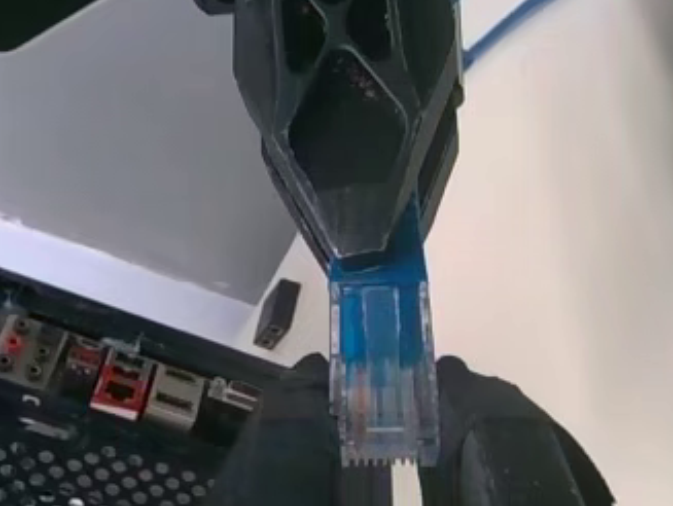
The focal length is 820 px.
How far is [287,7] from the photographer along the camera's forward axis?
0.091m

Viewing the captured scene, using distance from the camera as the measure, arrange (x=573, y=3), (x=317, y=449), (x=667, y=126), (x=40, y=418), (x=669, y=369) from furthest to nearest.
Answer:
(x=573, y=3) > (x=40, y=418) > (x=667, y=126) > (x=669, y=369) > (x=317, y=449)

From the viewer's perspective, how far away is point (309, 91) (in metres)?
0.087

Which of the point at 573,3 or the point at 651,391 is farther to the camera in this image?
the point at 573,3

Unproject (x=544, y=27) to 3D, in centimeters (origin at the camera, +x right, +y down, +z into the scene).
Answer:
(8.8, -9.6, 35.9)

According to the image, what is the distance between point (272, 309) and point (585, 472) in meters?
0.579

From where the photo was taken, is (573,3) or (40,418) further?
(573,3)

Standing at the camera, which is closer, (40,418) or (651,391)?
(651,391)

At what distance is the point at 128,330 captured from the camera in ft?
1.144

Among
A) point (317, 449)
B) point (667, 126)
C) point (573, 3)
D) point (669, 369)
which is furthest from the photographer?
point (573, 3)

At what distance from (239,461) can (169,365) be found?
0.915 ft

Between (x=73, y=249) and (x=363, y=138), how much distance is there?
827mm

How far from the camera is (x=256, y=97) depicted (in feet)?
0.301

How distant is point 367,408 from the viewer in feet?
0.272

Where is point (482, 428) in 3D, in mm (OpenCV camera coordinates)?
(14, 17, 76)

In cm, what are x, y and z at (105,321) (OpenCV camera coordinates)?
(-9.9, 3.0, 34.7)

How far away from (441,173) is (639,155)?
0.160m

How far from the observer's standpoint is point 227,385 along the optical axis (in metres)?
0.348

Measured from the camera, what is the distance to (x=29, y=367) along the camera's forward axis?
312 mm

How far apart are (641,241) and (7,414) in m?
0.224

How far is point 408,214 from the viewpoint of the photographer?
9.6 cm

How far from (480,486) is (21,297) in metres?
0.305

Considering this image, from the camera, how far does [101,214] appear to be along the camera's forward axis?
0.823 m
